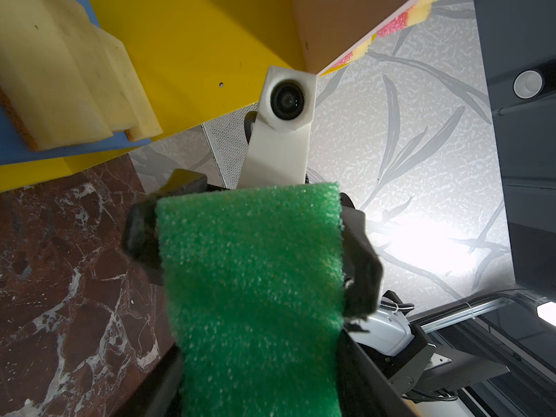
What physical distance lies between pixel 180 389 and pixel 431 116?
80.6 centimetres

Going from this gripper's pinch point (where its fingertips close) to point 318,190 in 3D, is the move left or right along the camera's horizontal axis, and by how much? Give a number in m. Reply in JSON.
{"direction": "right", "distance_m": 0.020}

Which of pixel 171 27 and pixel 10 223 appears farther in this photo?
pixel 171 27

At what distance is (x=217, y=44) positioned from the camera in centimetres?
32.1

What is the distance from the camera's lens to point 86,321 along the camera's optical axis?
0.30 metres

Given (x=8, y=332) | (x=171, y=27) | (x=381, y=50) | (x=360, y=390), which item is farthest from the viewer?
(x=381, y=50)

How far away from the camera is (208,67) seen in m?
0.33

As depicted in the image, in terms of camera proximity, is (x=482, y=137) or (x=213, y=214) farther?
(x=482, y=137)

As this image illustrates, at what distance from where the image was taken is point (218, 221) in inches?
2.99

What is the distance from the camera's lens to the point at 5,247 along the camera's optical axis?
0.23 m

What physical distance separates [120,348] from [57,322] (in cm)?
10.8

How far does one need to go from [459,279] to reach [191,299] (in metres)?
0.93

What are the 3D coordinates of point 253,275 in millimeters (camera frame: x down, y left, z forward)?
(20, 8, 76)

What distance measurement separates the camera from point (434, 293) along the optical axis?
77.1 centimetres

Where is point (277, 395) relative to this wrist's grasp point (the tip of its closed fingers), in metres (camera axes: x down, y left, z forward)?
(0.006, -0.006, -0.018)

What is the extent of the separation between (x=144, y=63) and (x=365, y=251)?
375 millimetres

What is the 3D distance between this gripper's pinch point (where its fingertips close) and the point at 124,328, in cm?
38.3

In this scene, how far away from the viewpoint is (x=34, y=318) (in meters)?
0.24

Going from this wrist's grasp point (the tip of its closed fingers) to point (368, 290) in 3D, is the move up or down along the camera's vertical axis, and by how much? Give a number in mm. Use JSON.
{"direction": "up", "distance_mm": 26}

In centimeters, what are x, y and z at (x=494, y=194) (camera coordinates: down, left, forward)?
(-3.8, -63.9, 73.6)

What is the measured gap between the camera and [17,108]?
138 mm

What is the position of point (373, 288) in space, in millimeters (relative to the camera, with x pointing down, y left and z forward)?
(24, -30, 77)

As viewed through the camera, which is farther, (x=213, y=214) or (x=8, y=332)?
(x=8, y=332)

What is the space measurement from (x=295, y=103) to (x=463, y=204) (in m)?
0.79

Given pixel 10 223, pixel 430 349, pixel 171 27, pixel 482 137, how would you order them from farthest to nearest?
pixel 482 137 > pixel 430 349 > pixel 171 27 > pixel 10 223

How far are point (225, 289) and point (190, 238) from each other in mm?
19

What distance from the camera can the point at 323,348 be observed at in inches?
3.14
